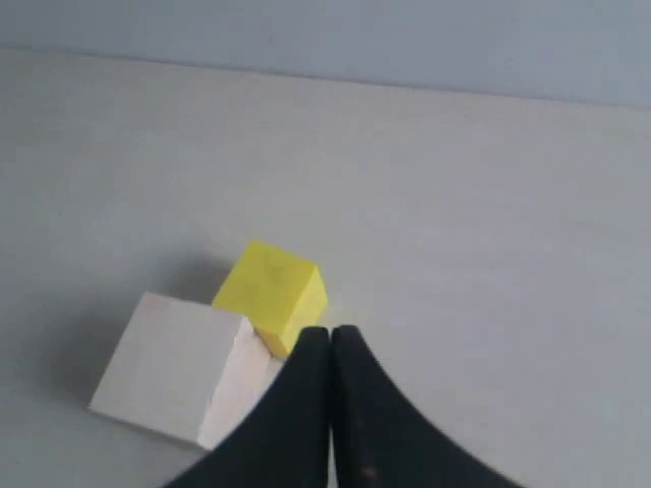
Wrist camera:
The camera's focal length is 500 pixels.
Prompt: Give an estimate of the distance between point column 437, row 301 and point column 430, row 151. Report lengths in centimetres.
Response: 15.8cm

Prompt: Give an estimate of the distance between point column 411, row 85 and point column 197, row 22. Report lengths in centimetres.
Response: 24.7cm

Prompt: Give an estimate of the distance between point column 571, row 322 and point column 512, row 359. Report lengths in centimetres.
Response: 5.4cm

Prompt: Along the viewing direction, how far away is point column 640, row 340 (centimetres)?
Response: 36.8cm

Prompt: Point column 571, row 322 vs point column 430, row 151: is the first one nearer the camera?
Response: Yes

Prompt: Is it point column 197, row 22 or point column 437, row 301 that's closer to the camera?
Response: Point column 437, row 301

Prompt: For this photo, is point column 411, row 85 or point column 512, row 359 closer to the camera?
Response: Point column 512, row 359

